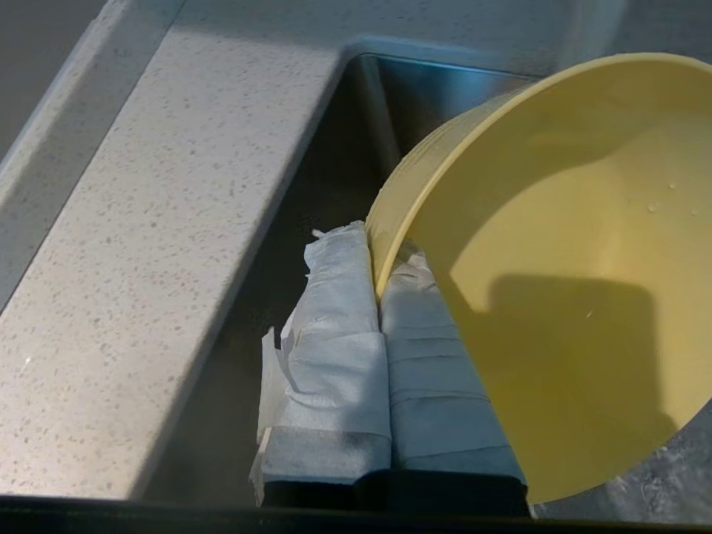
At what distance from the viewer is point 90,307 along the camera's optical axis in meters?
0.30

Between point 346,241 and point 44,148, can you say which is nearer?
point 346,241

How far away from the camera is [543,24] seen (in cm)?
30.8

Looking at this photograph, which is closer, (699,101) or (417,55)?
(699,101)

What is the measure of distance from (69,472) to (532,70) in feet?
1.21

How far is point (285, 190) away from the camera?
308 millimetres

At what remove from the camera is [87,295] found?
1.011 ft

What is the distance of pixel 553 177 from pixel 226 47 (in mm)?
288

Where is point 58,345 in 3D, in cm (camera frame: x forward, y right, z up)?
(30.0, -19.4, -5.1)

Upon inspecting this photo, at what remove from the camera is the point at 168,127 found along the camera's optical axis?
1.125 feet

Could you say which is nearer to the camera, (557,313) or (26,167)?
(557,313)

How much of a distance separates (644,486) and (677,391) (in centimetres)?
30.6

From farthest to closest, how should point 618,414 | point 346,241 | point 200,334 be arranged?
point 200,334 → point 618,414 → point 346,241

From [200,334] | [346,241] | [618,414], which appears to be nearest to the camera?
[346,241]

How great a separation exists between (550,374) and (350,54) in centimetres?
25.5

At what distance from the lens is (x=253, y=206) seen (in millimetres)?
305

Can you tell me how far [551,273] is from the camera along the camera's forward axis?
0.585ft

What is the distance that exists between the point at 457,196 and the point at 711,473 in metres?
0.39

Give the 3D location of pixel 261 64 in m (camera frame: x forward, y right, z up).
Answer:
(0.345, -0.069, 0.147)

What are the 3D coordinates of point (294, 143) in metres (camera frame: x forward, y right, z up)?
(0.316, -0.041, 0.082)

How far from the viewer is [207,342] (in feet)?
0.92

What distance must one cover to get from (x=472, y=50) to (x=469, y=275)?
8.06 inches

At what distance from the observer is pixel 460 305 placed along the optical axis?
0.17 meters
